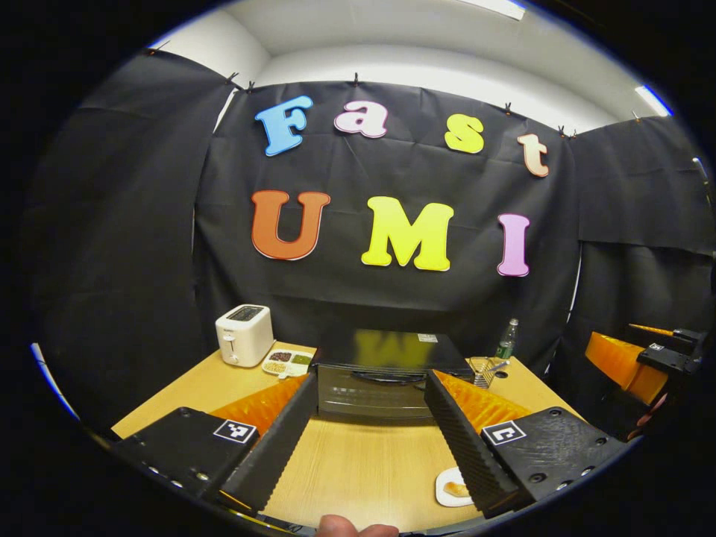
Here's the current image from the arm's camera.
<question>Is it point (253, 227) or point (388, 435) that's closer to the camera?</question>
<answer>point (388, 435)</answer>
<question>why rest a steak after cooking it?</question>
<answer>Resting lets the juices settle so less runs out when you cut it.</answer>
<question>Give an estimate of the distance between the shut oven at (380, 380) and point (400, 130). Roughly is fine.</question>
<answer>37 inches</answer>
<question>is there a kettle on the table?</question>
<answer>No, there's no kettle in view.</answer>
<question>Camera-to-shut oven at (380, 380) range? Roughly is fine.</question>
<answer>14 inches</answer>
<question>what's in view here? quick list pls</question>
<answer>A white toaster, a sectioned tray of food, a black oven, a bottle, a wire basket, a white plate with food, gripper jaws and colored letters on a black curtain.</answer>
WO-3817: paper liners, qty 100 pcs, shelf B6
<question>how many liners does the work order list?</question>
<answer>It lists 100 pcs of paper liners.</answer>
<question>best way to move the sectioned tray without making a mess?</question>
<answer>Keep it level, grip it by the rim and move it slowly so the contents don't spill.</answer>
